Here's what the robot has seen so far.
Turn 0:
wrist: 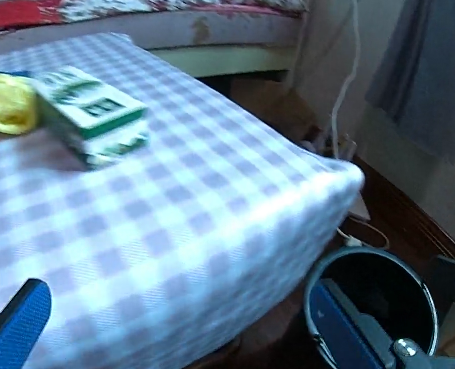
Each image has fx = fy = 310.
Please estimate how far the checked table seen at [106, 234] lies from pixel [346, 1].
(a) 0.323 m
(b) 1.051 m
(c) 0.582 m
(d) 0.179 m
b
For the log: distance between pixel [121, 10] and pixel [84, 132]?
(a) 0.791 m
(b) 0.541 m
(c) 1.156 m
b
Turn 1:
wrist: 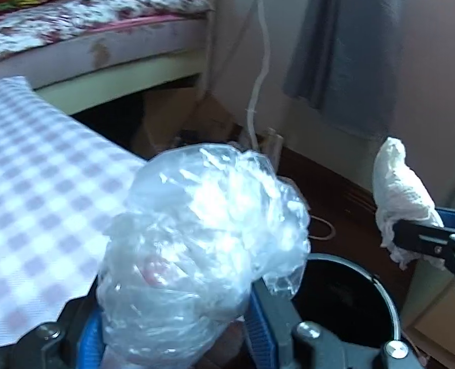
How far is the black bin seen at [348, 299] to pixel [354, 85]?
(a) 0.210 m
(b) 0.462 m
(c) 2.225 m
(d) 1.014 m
b
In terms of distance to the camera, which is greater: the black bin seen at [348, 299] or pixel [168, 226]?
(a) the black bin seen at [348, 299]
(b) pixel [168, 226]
a
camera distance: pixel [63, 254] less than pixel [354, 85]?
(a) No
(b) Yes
b
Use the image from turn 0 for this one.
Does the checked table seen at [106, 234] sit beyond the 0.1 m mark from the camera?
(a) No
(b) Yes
b
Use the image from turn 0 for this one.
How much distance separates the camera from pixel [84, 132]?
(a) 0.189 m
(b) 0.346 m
a
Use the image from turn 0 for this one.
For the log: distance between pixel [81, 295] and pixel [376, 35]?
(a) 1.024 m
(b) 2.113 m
a
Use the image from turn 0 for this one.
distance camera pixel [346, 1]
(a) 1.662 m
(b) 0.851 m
b
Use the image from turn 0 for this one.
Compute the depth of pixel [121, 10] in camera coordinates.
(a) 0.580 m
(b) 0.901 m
a
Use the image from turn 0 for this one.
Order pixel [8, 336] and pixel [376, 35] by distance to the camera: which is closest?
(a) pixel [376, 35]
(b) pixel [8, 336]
b
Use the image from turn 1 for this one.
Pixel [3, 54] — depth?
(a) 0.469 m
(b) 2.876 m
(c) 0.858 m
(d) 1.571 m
a
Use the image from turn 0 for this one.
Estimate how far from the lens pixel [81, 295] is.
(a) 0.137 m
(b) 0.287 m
a
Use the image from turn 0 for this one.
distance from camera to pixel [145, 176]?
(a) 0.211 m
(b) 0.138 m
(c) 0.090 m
a
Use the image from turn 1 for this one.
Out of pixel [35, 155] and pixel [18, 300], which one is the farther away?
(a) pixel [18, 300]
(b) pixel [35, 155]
b
